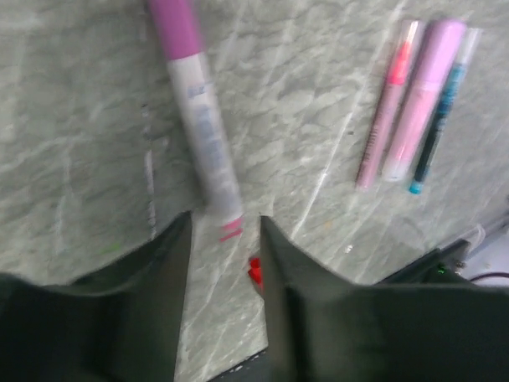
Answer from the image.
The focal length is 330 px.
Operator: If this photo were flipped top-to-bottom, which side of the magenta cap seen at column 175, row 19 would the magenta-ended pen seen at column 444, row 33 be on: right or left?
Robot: Right.
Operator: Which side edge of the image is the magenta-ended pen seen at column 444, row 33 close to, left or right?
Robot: Right.
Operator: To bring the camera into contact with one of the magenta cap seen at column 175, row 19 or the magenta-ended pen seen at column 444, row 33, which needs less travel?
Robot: The magenta cap.
